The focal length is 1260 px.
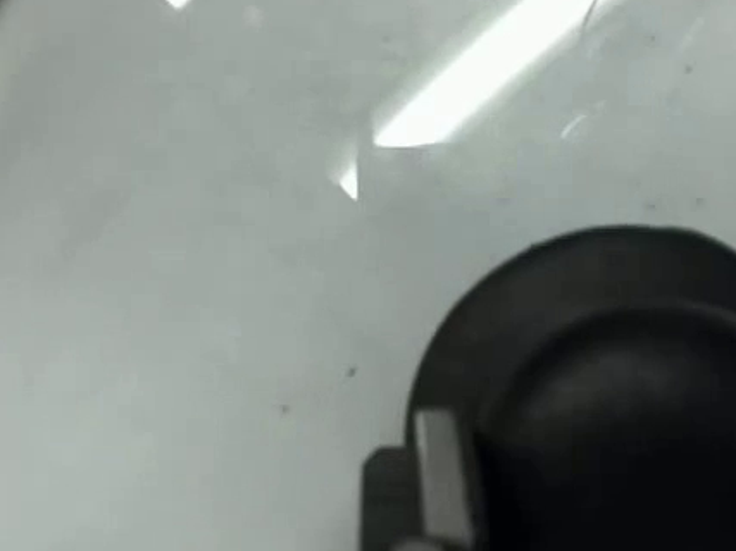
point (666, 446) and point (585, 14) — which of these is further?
point (585, 14)

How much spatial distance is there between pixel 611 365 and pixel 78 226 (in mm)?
107

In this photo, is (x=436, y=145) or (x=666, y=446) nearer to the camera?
(x=666, y=446)

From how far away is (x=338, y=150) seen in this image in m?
0.223

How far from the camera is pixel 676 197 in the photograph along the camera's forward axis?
221mm

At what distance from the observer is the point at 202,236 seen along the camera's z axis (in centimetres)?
22.7

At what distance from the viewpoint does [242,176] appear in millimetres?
225

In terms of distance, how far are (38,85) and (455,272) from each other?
80 mm

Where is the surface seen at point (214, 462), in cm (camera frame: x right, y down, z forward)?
(-2.8, 3.5, 23.2)

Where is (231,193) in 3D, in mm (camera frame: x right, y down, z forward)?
(-24, -14, 225)

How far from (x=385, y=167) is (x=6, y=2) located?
7.0cm

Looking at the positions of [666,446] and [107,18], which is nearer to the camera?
[666,446]

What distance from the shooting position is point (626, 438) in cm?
15.8

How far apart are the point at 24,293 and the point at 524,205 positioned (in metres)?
0.090

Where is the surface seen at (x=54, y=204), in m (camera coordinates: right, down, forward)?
(-0.055, -0.012, 0.226)

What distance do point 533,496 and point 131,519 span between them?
99 millimetres

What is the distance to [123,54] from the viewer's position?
0.731ft

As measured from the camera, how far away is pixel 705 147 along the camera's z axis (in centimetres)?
21.9

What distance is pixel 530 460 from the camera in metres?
0.160

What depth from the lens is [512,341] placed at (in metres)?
0.172
